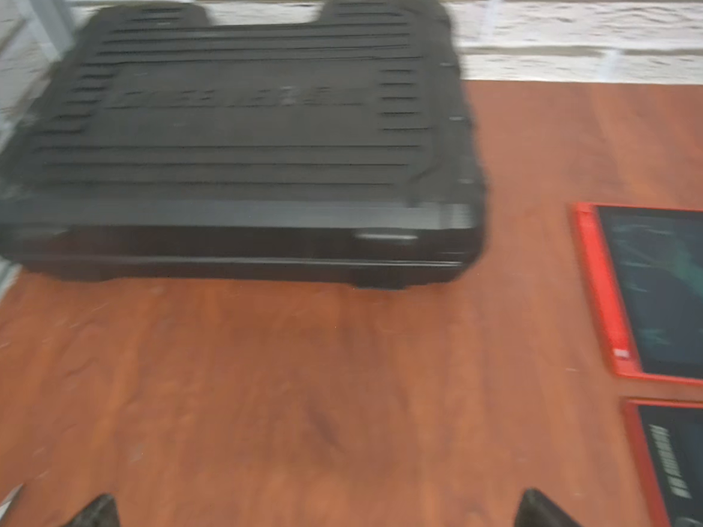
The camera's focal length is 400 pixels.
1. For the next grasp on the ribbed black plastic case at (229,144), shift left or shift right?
left
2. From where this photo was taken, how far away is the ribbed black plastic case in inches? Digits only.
11.6
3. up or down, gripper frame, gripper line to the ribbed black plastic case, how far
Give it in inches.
up: 1.4
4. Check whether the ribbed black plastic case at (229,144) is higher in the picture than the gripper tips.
yes
